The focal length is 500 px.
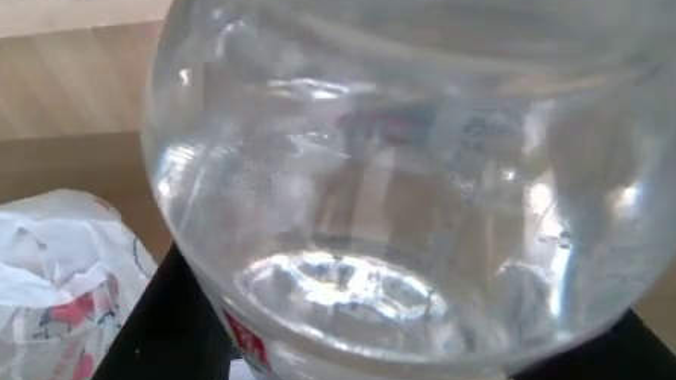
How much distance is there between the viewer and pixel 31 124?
604 mm

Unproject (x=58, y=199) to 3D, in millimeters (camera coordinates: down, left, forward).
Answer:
(8, 235, 399)

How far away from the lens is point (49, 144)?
24.72 inches

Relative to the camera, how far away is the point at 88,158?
60.6 cm

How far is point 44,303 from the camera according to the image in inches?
17.54

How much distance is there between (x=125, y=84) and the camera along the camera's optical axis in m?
0.556

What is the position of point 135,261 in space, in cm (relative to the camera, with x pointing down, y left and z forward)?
(5.6, 15.8, 37.3)

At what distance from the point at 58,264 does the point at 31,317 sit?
0.067 metres

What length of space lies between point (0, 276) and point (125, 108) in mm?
239

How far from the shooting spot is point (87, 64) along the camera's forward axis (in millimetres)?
537

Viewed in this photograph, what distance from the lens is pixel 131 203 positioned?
21.27 inches

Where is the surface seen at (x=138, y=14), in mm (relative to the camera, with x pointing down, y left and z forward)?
(-109, 124, 303)

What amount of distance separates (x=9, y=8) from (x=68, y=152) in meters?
0.356

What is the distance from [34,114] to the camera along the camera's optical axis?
0.590 m

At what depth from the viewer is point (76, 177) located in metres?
0.584

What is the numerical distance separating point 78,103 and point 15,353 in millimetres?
295
